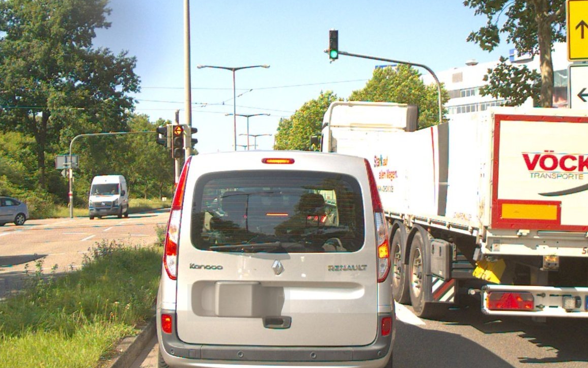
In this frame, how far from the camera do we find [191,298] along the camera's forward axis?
224 inches

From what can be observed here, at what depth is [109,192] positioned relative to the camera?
5171 cm

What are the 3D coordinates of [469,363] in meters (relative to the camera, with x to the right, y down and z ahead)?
(1.55, 1.51, 7.34)

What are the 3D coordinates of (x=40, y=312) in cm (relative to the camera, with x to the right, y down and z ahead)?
(-241, 116, 772)

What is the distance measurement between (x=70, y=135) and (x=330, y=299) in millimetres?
63273

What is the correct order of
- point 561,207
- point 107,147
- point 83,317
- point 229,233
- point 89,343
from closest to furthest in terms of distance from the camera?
1. point 229,233
2. point 89,343
3. point 561,207
4. point 83,317
5. point 107,147

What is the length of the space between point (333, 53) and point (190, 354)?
19384 mm

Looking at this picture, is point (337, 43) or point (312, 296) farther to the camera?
point (337, 43)

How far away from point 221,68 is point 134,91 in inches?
686

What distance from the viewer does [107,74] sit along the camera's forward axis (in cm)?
7303

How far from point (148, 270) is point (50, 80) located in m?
63.6

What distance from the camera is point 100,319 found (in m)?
8.05

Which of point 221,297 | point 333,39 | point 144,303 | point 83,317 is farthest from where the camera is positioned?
point 333,39

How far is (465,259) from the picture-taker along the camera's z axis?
886cm

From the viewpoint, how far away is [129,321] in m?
8.28

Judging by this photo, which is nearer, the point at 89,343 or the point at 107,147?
the point at 89,343

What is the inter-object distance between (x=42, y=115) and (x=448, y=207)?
68.9 metres

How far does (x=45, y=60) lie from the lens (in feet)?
225

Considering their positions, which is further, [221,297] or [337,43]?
[337,43]

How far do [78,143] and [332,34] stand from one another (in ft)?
159

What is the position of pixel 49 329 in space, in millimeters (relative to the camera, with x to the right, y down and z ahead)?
(-2181, 1237, 7253)

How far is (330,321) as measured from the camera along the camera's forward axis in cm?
565

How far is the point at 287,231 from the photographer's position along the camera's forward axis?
19.0ft
